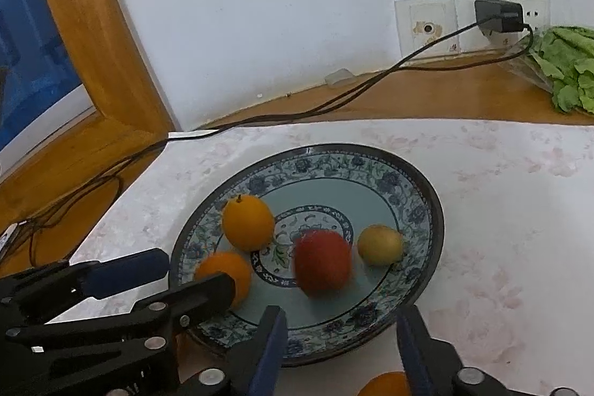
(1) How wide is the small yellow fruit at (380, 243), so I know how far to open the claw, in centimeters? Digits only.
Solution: 2.4
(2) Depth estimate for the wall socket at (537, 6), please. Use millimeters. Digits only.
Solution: 357
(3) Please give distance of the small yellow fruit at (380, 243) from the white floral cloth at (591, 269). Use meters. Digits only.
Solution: 0.126
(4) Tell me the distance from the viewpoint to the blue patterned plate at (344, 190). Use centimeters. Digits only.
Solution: 23.2
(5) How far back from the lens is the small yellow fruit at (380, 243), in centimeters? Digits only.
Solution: 17.0
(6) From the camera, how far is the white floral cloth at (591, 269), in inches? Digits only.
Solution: 6.0
